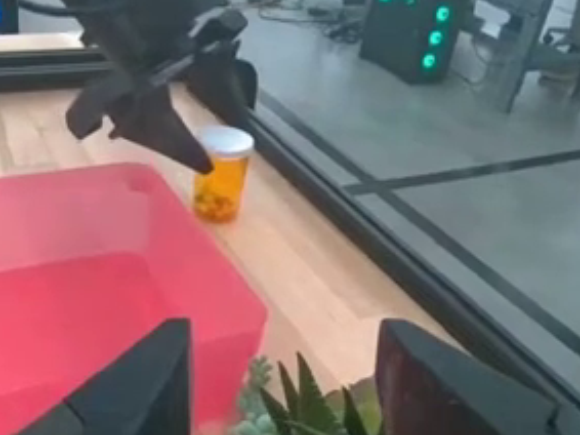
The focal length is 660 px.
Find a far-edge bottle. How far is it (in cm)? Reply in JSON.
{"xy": [222, 171], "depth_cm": 52.4}
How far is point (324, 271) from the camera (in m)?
0.499
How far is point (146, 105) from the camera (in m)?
0.489
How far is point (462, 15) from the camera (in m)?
3.709
